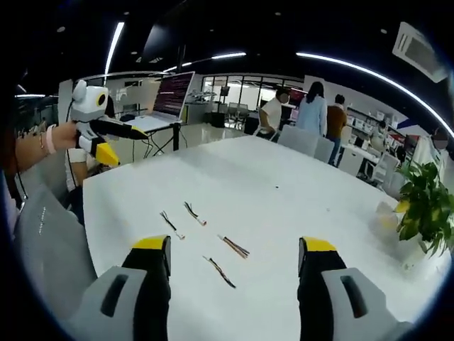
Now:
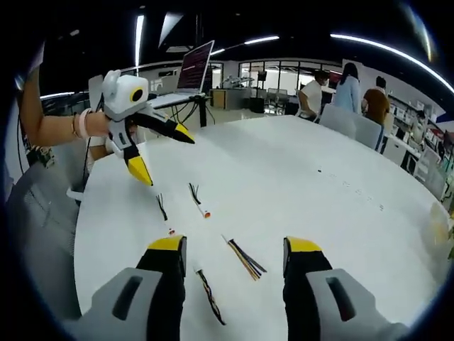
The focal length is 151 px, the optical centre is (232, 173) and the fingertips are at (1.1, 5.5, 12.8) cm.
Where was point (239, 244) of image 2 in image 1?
[230, 239]
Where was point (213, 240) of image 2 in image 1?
[212, 240]
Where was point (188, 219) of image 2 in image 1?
[191, 227]
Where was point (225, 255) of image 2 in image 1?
[223, 249]
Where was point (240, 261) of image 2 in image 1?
[233, 250]
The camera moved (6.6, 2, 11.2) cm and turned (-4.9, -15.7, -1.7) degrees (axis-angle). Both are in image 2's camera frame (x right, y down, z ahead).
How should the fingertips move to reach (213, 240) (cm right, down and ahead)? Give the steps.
Match in image 1: (212, 240)
Lens distortion: small
Without the rotation = (212, 240) rotated by (4.9, 15.7, 1.7) degrees = (252, 225)
Disparity in x = 252 - 213 = 39 px
Pixels from centre = 252 - 232 = 20 px
Depth = (focal length · move right - pixels from centre · move ahead) / disparity = (151 · 6.6 - 20 · 11.2) / 39 = (996.6 - 224) / 39 = 772.6 / 39 = 19.8 cm
Right of the camera ≈ -2.6 cm
Down from the camera ≈ 9.5 cm
Offset = (right, down, depth) - fingertips = (-2.6, 9.5, 19.8) - (1.1, 5.5, 12.8) = (-3.7, 4.0, 7.0) cm
Between the fingers? no
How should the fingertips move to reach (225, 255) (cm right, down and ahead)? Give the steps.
Match in image 1: (223, 249)
Lens distortion: noticeable, but triangulation still works here
Without the rotation = (223, 249) rotated by (4.9, 15.7, 1.7) degrees = (262, 235)
Disparity in x = 262 - 225 = 37 px
Pixels from centre = 262 - 232 = 30 px
Depth = (focal length · move right - pixels from centre · move ahead) / disparity = (151 · 6.6 - 30 · 11.2) / 37 = (996.6 - 336) / 37 = 660.6 / 37 = 17.9 cm
Right of the camera ≈ -0.9 cm
Down from the camera ≈ 10.9 cm
Offset = (right, down, depth) - fingertips = (-0.9, 10.9, 17.9) - (1.1, 5.5, 12.8) = (-2.0, 5.4, 5.1) cm
Between the fingers? no
